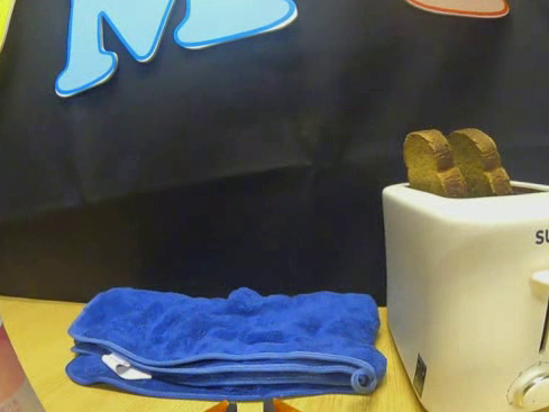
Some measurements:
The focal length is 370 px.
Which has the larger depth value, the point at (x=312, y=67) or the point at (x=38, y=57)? the point at (x=38, y=57)
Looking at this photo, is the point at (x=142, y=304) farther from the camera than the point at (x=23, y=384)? yes
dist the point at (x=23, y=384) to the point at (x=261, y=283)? 31.9 centimetres
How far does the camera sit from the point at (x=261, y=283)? 42.3 centimetres
